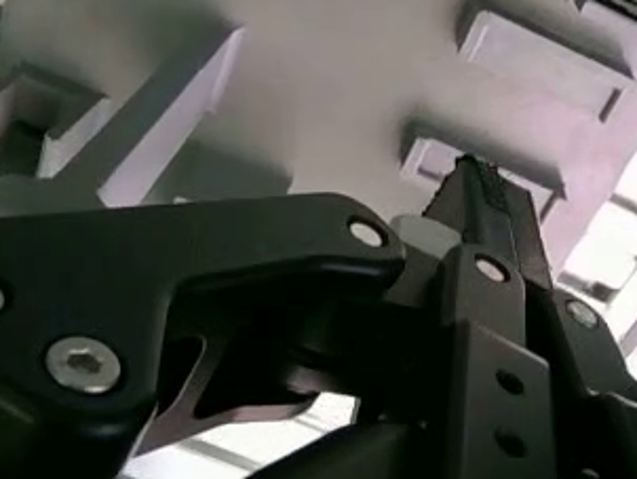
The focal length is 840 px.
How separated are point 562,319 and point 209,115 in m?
0.204

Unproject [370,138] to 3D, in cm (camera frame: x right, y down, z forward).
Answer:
(1.9, -3.6, 29.8)

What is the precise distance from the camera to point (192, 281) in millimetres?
96

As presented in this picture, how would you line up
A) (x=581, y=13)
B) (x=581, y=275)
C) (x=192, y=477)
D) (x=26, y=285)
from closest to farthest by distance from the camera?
(x=26, y=285)
(x=581, y=13)
(x=581, y=275)
(x=192, y=477)

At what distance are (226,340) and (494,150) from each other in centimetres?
20.4

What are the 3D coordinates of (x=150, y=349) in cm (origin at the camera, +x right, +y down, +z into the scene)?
(-1.6, 1.1, 8.4)

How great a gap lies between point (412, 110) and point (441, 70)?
0.058 feet

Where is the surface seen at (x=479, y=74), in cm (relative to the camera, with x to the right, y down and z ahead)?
(5.5, -5.6, 28.0)

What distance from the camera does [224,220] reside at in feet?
0.357

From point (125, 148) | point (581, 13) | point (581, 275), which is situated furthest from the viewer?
point (581, 275)

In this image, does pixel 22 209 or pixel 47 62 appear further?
pixel 47 62

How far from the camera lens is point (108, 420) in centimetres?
7.5

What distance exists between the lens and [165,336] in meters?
0.097

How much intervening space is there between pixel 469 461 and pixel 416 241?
0.195 ft

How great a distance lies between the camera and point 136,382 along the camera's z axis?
80mm

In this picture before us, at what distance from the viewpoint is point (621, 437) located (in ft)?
0.305

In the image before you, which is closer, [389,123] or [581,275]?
[389,123]

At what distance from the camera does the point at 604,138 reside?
0.285 metres

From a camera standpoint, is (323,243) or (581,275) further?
(581,275)

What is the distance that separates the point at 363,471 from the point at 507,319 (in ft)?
0.124

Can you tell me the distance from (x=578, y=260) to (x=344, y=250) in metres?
0.228

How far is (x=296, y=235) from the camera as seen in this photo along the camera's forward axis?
11.2 cm

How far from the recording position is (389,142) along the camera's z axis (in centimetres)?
29.7
